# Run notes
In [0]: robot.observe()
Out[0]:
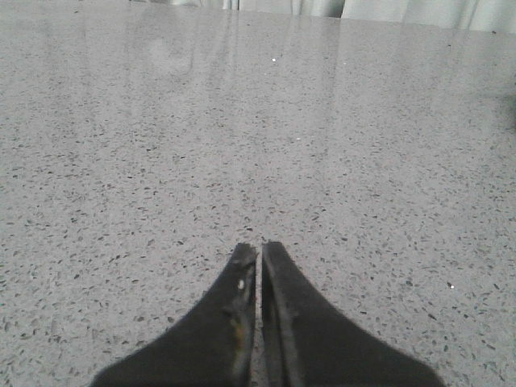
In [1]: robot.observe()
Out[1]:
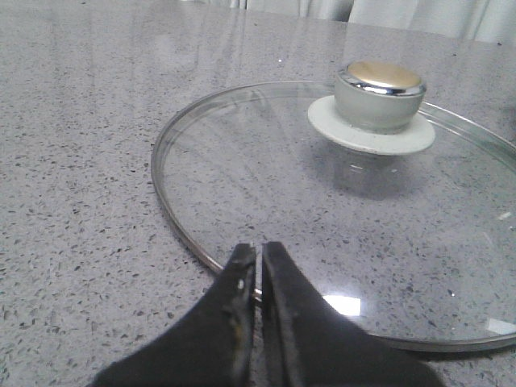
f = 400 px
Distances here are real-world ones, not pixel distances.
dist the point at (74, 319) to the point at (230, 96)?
~8.7in
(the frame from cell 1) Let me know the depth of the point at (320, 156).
~10.5in
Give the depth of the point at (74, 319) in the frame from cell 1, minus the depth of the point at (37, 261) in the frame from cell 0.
-1.0in
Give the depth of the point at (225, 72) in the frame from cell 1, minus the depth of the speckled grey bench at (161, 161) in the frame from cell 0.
5.2in
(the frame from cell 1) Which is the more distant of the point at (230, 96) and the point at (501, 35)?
The point at (501, 35)
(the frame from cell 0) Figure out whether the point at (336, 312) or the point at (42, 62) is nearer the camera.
The point at (336, 312)
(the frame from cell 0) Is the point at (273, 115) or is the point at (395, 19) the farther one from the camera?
The point at (395, 19)
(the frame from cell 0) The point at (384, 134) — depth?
~11.6in
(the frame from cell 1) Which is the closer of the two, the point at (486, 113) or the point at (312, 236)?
The point at (312, 236)
